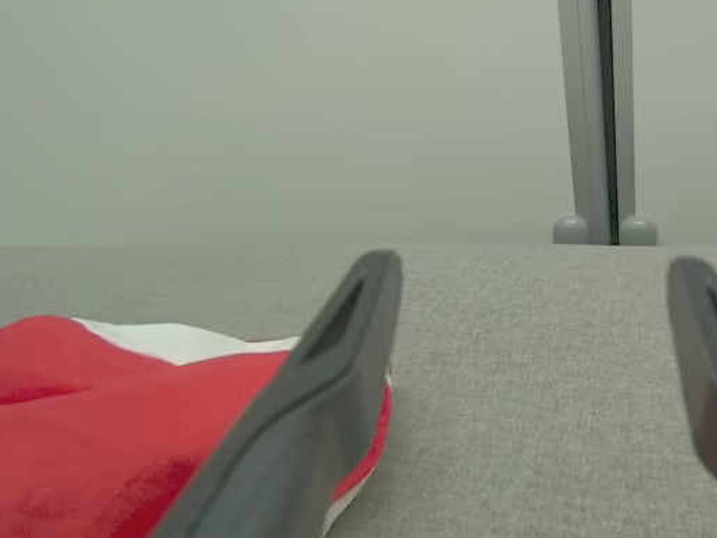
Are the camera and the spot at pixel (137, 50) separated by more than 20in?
Yes
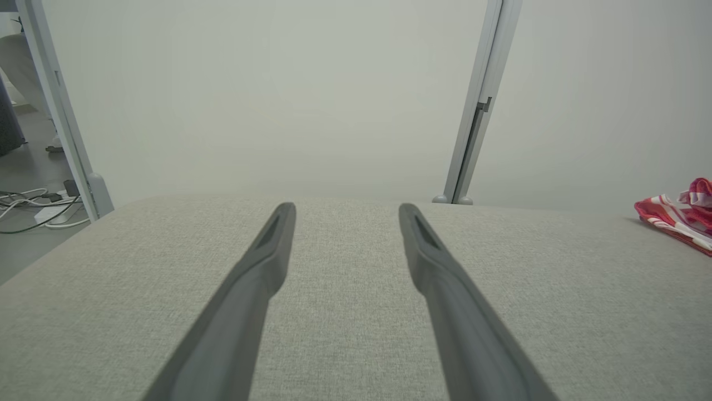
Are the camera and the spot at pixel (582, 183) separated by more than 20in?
Yes
